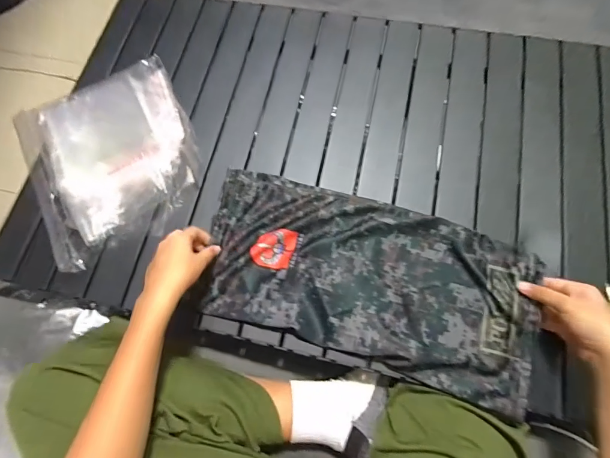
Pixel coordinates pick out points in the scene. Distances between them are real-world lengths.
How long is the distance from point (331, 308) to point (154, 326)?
0.223 meters

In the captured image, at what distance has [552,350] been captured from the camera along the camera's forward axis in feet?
1.531

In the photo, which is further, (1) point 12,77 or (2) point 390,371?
(1) point 12,77

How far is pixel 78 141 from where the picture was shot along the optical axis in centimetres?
54.0

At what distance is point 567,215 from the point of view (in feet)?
1.722

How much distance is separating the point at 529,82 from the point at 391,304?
1.458ft

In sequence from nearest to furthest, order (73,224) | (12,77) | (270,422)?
(270,422)
(73,224)
(12,77)

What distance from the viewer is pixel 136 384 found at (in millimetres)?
342

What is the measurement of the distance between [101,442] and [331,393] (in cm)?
28.9

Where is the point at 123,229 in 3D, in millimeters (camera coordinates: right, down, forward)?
(-275, 1, 522)

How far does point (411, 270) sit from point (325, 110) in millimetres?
293

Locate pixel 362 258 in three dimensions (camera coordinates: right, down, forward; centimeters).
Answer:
(7.9, 4.1, 49.7)

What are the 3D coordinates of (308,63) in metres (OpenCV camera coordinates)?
(0.005, -0.291, 0.626)

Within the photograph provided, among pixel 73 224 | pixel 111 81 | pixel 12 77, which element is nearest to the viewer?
pixel 73 224

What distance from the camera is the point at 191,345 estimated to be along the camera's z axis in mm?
512

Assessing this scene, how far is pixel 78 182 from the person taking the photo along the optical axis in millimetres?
529

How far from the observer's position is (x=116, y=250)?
0.517 metres

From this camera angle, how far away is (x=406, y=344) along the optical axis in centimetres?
45.1

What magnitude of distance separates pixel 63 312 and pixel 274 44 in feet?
1.833

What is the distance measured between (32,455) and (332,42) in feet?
2.372

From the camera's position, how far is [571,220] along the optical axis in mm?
520

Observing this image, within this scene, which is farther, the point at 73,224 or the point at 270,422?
the point at 73,224

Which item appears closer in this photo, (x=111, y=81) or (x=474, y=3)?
(x=111, y=81)
